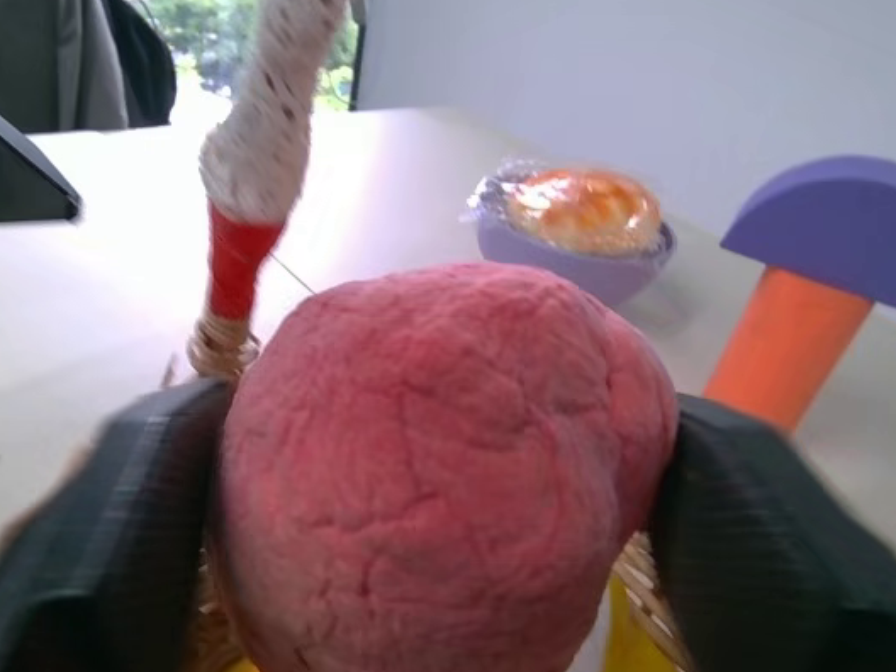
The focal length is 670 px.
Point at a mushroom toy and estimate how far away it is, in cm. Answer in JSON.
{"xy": [813, 287], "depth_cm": 31.2}
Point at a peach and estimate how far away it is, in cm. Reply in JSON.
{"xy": [436, 501], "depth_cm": 6.5}
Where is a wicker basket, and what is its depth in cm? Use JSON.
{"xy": [212, 352], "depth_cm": 16.4}
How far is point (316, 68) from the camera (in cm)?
11.7
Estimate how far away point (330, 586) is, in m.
0.068
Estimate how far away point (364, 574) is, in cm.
6.6
